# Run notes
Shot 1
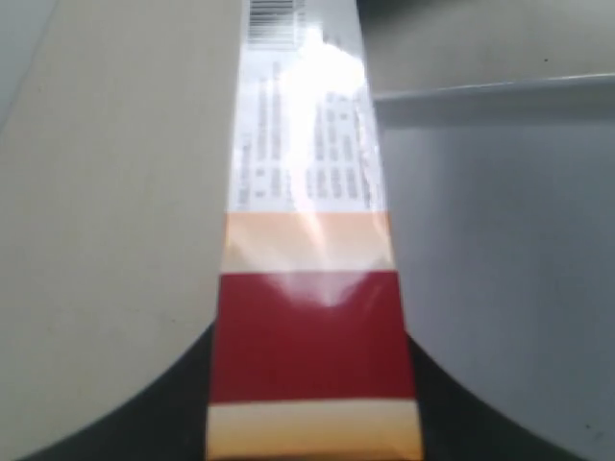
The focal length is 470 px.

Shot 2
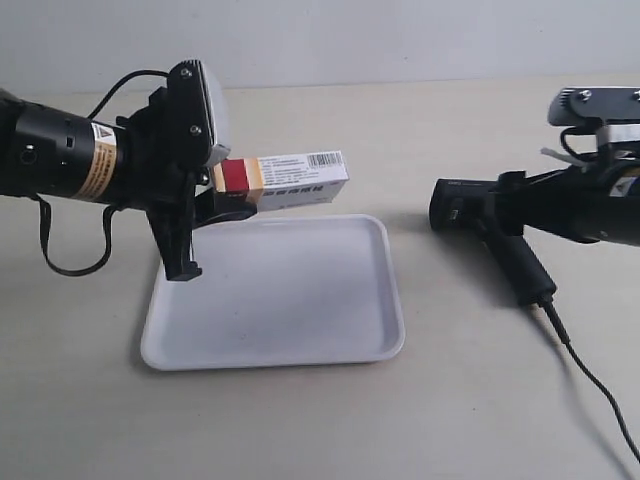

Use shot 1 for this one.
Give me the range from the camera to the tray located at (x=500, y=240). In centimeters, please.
The distance between the lens and the tray located at (x=500, y=240) is 23.1cm.
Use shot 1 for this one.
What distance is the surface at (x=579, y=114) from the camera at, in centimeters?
Relative to the camera, the surface at (x=579, y=114) sits at a depth of 23.8cm.
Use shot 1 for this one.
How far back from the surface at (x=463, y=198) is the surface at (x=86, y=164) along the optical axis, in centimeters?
The distance from the camera to the surface at (x=86, y=164) exceeds that to the surface at (x=463, y=198) by 14.1cm.
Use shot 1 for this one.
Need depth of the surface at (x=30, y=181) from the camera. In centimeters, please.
The estimated depth of the surface at (x=30, y=181) from the camera is 40.9cm.
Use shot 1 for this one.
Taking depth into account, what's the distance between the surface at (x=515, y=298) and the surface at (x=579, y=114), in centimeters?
The surface at (x=515, y=298) and the surface at (x=579, y=114) sit about 9.8cm from each other.
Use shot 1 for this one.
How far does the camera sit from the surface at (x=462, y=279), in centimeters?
The camera sees the surface at (x=462, y=279) at a depth of 23.2cm.
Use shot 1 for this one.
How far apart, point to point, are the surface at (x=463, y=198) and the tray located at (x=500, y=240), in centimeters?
The actual distance between the surface at (x=463, y=198) and the tray located at (x=500, y=240) is close to 2.9cm.
